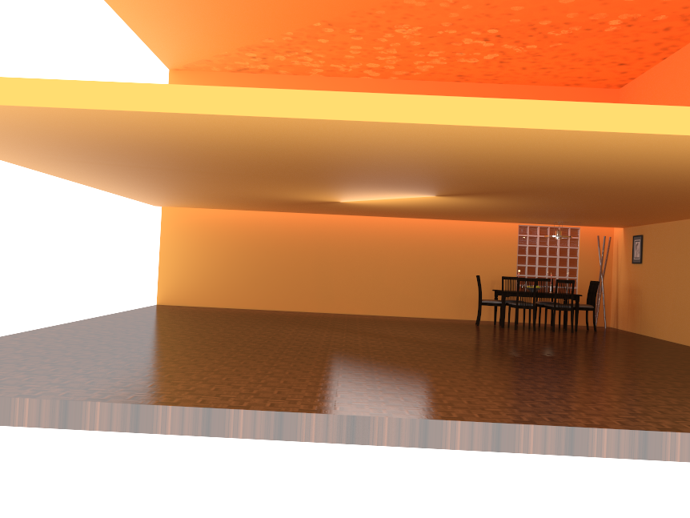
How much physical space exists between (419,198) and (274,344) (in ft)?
8.61

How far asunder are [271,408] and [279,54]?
832 centimetres

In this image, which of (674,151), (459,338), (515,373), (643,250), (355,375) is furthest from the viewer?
(643,250)

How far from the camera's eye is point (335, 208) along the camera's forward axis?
10784 millimetres

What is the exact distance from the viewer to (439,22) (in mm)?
9556

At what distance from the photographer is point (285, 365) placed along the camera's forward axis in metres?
5.97

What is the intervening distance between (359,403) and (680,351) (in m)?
5.97

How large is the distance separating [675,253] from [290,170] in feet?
20.8

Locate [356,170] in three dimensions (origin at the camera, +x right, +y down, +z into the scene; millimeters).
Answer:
(103, -790, 6302)

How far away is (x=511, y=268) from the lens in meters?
12.5

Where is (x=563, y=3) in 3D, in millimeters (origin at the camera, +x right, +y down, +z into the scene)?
(2684, -3130, 8679)

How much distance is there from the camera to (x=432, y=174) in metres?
6.39

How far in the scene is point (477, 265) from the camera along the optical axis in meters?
12.5

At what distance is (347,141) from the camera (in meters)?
4.85

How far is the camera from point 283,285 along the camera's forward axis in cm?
1255

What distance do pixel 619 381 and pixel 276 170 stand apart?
3523mm

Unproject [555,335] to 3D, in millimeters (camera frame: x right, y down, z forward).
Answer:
(3044, 1097, 10292)

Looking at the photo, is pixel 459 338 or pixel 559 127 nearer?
pixel 559 127

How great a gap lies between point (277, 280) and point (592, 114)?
29.2ft

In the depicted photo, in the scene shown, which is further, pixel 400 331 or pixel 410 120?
pixel 400 331

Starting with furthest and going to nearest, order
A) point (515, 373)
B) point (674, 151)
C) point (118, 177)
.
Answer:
1. point (118, 177)
2. point (515, 373)
3. point (674, 151)

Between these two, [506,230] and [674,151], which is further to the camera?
[506,230]

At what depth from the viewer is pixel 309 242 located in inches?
494
